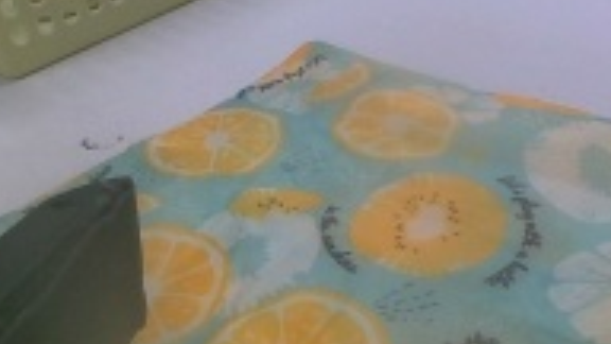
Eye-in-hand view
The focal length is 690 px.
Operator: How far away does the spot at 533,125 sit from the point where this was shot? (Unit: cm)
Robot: 24.6 cm.
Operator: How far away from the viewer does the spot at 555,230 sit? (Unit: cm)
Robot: 20.1 cm.
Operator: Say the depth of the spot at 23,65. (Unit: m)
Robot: 0.376 m.
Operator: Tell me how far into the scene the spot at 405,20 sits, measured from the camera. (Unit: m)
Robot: 0.363 m.
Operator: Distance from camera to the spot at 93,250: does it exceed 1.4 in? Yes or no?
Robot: Yes.
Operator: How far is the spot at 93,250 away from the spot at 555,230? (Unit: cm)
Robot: 15.4 cm.
